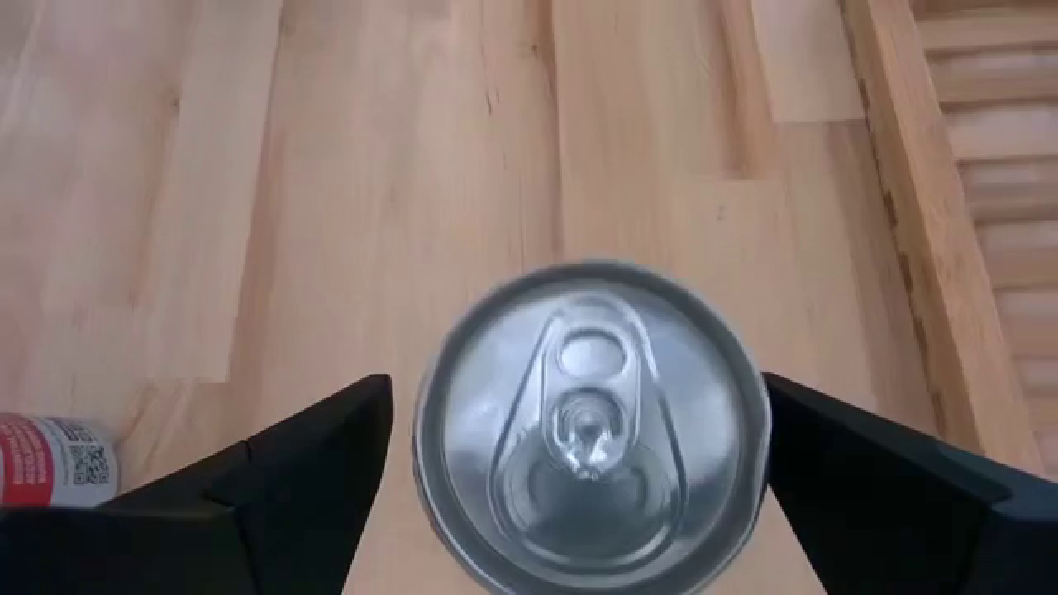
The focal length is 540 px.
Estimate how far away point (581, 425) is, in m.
0.087
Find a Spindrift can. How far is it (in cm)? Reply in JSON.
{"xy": [592, 415], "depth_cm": 8.8}
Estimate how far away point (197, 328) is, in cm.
22.6
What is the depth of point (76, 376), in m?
0.224
